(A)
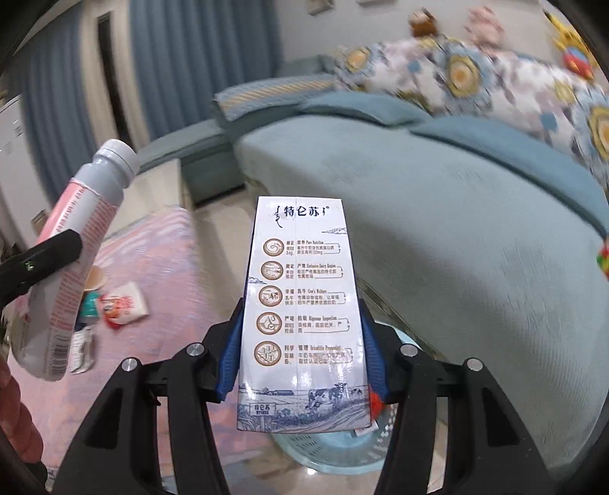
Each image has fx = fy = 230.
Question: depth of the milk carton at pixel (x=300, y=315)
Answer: 103 mm.

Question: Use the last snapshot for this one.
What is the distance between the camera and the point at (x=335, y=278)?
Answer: 116 mm.

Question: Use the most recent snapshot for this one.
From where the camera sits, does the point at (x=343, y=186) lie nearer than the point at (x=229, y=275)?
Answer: Yes.

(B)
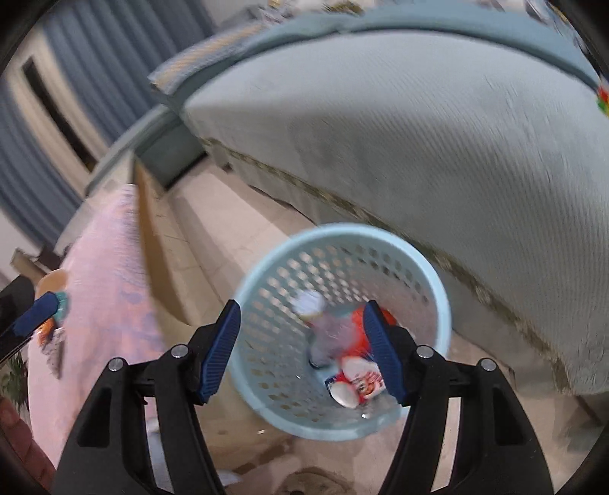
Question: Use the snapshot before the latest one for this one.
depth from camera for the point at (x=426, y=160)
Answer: 461 mm.

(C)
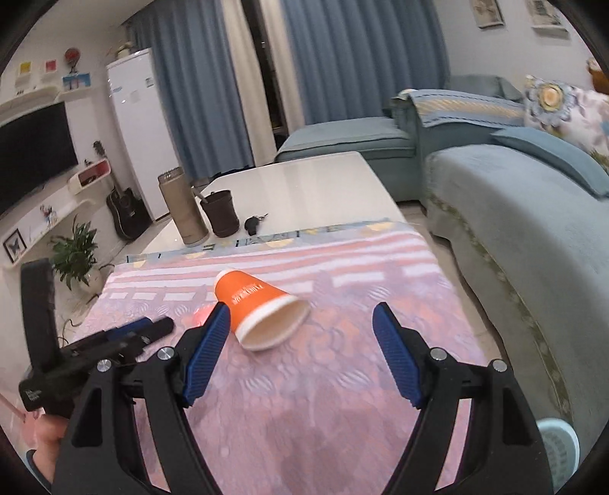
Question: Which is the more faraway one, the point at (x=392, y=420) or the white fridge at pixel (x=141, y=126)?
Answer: The white fridge at pixel (x=141, y=126).

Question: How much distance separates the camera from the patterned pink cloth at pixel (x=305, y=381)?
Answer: 213 mm.

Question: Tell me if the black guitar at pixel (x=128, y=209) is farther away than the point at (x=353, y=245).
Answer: Yes.

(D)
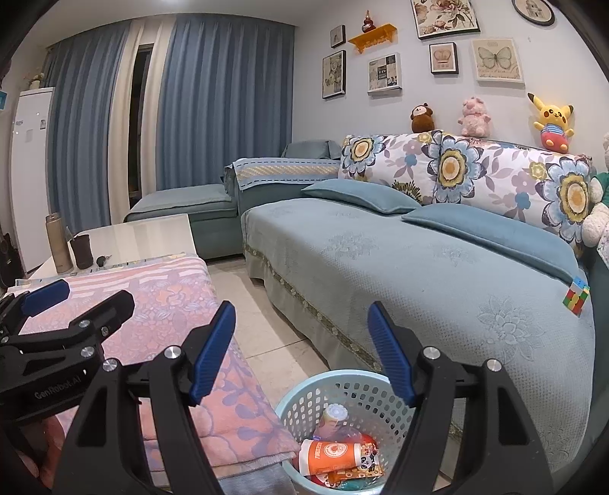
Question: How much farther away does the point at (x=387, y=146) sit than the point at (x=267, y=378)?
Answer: 401 mm.

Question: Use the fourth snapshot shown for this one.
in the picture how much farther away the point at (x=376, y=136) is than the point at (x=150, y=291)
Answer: 796 mm.

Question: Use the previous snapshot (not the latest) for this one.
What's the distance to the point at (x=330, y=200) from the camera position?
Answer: 576 mm.

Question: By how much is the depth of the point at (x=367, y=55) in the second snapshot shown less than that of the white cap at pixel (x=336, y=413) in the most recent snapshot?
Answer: 124 mm.

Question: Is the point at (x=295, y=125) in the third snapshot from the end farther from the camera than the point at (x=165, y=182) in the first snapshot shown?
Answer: No.

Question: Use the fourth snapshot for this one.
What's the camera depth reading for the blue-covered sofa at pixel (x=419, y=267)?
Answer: 491 mm.

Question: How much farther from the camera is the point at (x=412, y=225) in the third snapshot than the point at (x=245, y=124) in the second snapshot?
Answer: 622 mm.

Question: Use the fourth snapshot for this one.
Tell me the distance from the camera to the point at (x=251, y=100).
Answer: 2130 mm.

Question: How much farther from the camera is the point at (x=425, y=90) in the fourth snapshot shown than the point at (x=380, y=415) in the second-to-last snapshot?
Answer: 878 mm.

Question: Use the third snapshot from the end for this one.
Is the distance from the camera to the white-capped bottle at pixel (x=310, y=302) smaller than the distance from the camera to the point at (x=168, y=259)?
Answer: Yes.

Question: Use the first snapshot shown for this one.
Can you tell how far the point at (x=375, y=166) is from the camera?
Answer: 483 mm.

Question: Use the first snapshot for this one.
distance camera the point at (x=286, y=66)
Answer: 1697 mm.

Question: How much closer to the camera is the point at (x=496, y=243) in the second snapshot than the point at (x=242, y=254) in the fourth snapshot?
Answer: 1403 mm.

